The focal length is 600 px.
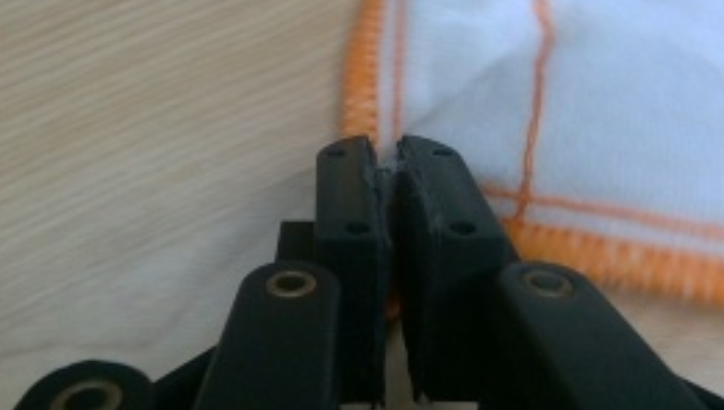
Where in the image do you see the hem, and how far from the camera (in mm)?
(711, 275), 96 mm

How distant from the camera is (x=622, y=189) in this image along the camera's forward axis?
0.101 m

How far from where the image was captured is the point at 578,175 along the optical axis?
0.336 ft

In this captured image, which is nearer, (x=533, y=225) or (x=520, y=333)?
(x=520, y=333)

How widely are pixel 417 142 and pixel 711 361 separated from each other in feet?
0.179

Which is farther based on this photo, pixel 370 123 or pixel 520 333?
pixel 370 123

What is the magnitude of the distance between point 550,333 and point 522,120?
51 millimetres

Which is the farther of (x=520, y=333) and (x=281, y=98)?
(x=281, y=98)

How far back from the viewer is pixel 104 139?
123 mm

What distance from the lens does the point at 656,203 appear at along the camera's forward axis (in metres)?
0.100

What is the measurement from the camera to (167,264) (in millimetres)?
113

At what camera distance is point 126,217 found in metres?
0.117

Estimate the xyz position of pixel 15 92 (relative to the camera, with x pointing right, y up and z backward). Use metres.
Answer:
(-0.077, 0.025, -0.128)

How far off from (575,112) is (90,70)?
102 millimetres

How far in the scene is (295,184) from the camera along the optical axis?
118mm

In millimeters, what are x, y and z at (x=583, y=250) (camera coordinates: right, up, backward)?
(35, -7, -98)

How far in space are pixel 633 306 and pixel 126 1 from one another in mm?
123

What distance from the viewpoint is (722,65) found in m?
0.112
